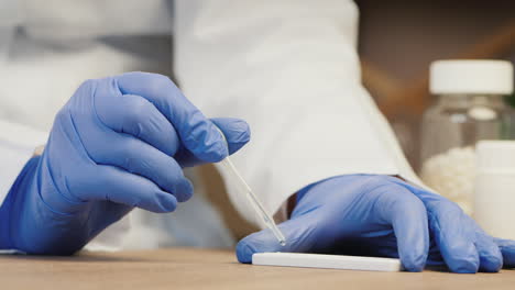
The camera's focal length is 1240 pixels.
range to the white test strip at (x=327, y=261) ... 50 cm
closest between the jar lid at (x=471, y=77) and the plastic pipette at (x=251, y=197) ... the plastic pipette
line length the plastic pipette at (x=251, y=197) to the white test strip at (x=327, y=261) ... 5 cm
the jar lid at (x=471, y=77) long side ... 5 cm
